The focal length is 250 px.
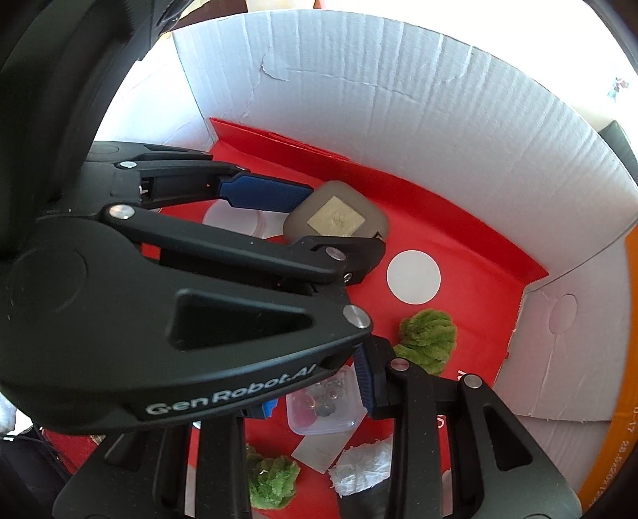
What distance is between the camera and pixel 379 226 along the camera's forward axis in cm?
14.4

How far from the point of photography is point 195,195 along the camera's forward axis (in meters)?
0.123

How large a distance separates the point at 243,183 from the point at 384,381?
4.88 inches

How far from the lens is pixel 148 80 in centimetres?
11.7

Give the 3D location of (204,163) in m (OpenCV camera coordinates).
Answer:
(-0.061, -0.050, 0.116)

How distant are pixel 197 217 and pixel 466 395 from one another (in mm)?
203

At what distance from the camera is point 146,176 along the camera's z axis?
93 mm

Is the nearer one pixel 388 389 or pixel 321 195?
pixel 388 389

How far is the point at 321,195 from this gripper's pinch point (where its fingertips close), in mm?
81

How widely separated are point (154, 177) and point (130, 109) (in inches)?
3.84

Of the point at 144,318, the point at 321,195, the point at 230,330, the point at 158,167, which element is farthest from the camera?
the point at 321,195

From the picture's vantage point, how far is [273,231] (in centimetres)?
17.3

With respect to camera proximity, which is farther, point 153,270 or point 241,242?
point 241,242

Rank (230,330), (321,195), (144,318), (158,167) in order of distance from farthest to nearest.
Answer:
1. (321,195)
2. (158,167)
3. (230,330)
4. (144,318)

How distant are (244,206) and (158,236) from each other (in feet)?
0.318

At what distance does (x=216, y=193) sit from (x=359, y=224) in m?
0.087

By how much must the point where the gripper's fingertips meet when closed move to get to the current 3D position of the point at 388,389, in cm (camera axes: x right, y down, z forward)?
(2.1, 0.5, -6.3)

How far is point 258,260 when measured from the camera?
6.9cm

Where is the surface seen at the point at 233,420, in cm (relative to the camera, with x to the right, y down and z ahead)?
(-2.3, 4.4, 5.3)

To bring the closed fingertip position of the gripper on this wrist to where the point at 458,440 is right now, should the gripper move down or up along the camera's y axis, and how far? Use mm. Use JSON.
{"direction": "down", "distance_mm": 19}

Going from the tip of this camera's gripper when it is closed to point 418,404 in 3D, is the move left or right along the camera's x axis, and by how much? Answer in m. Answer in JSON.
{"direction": "right", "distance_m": 0.027}

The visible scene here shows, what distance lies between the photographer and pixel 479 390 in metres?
0.058

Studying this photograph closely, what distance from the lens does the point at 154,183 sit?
10.0 cm

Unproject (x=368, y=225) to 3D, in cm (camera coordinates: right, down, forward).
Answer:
(3.1, -1.9, 14.5)

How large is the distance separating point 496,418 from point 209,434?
82 millimetres

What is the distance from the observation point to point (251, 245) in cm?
7.0
